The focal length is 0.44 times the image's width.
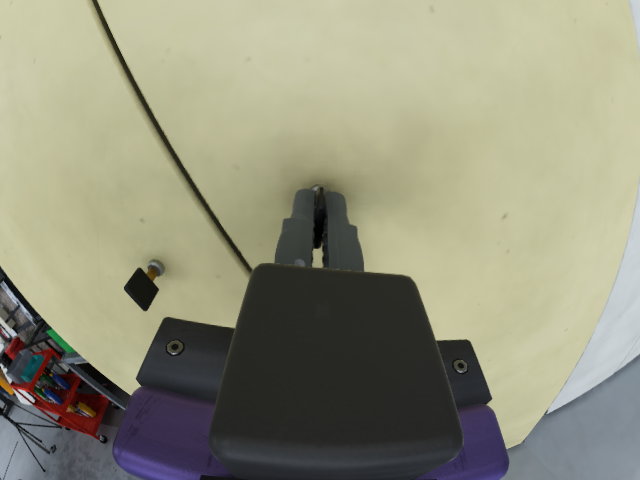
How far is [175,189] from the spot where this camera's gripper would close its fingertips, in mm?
99

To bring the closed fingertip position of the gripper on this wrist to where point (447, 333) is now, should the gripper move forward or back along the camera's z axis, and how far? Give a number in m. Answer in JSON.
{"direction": "forward", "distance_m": 0.088}

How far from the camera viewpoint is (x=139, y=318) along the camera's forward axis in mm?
252

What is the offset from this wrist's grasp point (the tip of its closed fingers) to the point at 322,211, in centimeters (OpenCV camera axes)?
(0.2, 0.8, -3.1)

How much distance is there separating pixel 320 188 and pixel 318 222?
0.078 ft

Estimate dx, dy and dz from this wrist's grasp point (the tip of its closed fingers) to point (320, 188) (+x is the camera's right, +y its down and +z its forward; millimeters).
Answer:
(1, -6, -14)

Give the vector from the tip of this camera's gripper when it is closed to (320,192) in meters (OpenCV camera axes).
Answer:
(0.001, -0.003, -0.018)

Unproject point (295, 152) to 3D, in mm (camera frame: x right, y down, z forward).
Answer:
(-15, -52, 162)

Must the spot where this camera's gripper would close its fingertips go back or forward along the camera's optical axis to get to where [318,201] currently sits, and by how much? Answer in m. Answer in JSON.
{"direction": "back", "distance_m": 0.027}

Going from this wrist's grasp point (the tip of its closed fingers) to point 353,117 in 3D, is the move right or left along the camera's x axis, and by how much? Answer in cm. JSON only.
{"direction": "right", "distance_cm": 2.0}

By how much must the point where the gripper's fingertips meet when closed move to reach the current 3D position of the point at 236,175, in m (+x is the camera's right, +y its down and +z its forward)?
(-0.052, -0.019, 0.003)

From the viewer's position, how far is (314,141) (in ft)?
0.52

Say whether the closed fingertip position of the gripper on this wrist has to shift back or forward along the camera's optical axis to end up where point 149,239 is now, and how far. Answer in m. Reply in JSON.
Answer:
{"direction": "forward", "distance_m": 0.030}

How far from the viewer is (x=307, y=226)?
126mm

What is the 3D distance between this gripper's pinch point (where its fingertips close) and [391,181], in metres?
0.05

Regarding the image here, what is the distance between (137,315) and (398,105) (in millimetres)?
303

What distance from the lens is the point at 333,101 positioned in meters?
0.14

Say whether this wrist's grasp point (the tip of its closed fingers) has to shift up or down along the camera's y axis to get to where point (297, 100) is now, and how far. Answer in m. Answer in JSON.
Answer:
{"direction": "up", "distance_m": 0.056}

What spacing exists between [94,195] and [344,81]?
0.20 m

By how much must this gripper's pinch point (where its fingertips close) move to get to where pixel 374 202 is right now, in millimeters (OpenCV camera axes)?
(36, -2, 12)
